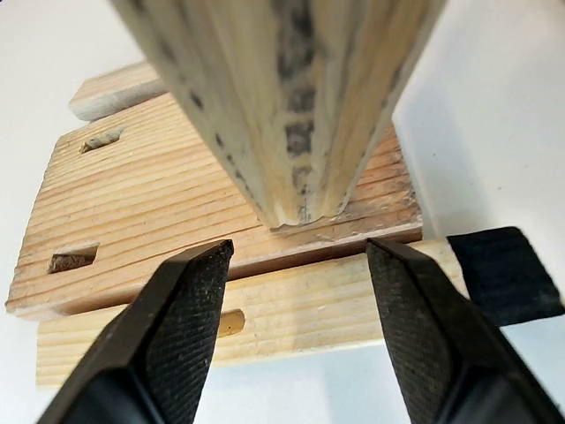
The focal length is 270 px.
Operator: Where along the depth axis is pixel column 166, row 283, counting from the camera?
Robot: 65 millimeters
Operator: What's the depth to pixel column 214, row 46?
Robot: 47 millimeters
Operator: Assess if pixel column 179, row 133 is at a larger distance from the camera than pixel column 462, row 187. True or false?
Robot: true
